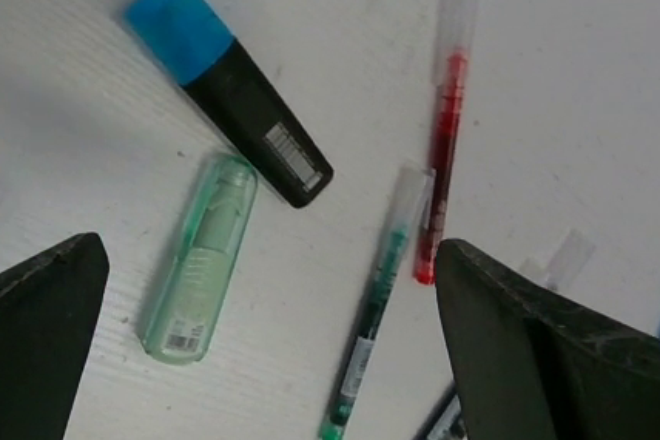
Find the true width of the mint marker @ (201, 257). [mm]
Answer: 24
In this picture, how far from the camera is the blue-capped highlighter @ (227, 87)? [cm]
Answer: 22.2
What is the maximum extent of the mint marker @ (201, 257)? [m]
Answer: 0.085
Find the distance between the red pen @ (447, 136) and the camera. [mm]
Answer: 286
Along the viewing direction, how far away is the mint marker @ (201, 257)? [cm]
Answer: 23.5
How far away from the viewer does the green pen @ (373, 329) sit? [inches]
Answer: 11.4
